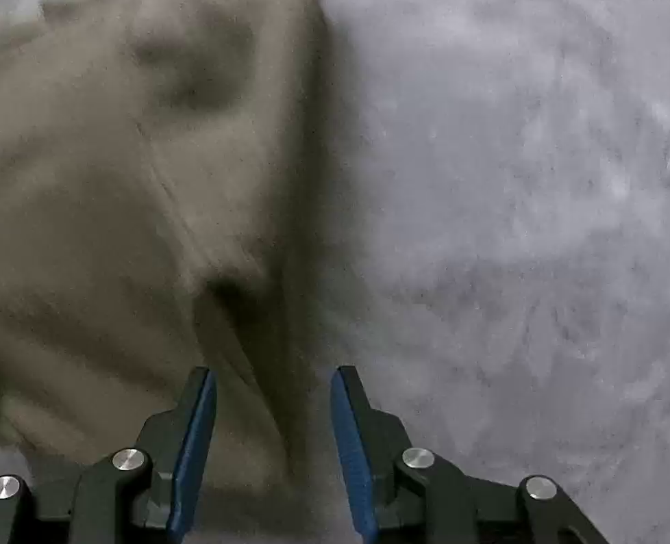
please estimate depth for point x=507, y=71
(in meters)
Approx. 0.155 m
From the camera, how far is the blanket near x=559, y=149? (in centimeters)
Approx. 14.9 cm
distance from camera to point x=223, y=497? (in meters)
Approx. 0.164 m
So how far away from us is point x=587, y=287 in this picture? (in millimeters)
Approx. 143 mm
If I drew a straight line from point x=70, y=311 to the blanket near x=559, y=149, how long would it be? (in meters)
Approx. 0.212 m
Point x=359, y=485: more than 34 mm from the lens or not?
Yes
